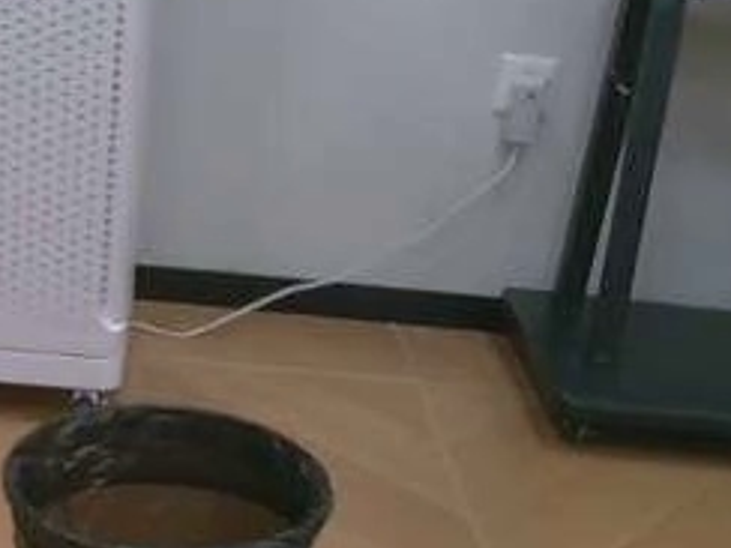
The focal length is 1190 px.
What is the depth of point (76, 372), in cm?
145.2
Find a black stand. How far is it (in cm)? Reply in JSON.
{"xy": [612, 360], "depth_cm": 162.9}
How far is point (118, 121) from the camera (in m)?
1.31
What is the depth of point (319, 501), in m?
0.85
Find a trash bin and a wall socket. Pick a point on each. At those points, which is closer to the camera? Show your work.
Trash bin: at (166, 522), depth ≈ 98.1 cm
Wall socket: at (525, 76), depth ≈ 176.6 cm
Comparison: 98.1 < 176.6
Answer: trash bin
